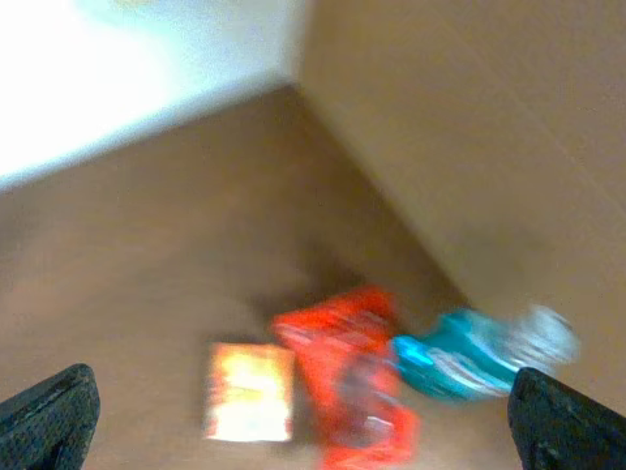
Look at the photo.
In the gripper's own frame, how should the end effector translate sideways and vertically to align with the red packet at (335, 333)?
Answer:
3.0 centimetres to the right; 17.9 centimetres down
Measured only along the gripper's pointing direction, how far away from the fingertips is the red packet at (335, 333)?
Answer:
25.1 centimetres
